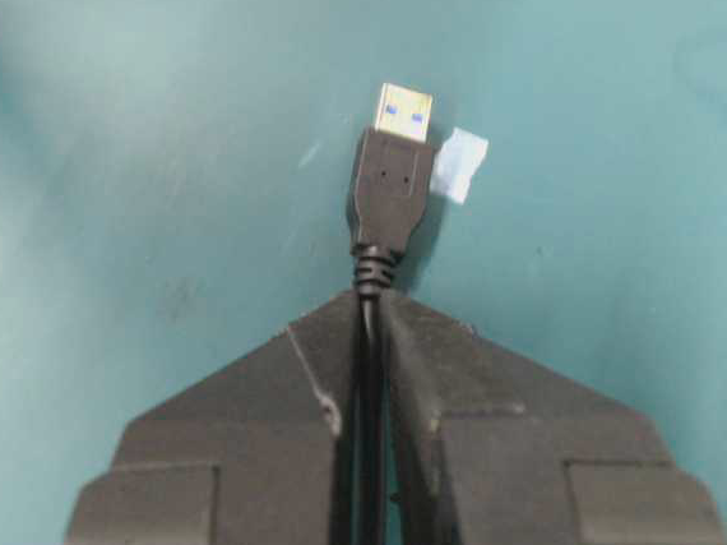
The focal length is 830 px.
Query: How far away does the point at (677, 221) sit from the point where this was shot, in centimetres? Leave out the unit.
Result: 18.7
Query: The point at (458, 342) and the point at (237, 52): distance, in centimetres? Leave out the unit.
Result: 10.3
Query: Let me know the depth of the point at (119, 149). Measure in centimetres. Leave out the unit.
Result: 17.4
Query: Find the distance between the point at (264, 0) and the camera. Measure in centimetres. Leave out the unit.
Result: 19.2
Query: Depth-wise, which is further back, the point at (237, 52) or the point at (458, 342)?
Result: point at (237, 52)
Query: camera to the point at (575, 336) distance pls
Measure in centimetres. Leave out the unit.
Result: 17.4
Query: Distance of the point at (119, 149) relative to the point at (575, 336), in centimetres? Leave out the unit.
Result: 10.4
Query: Please report the distance between the lens and the point at (63, 124). Measure in centimetres. Leave out the unit.
Result: 17.4
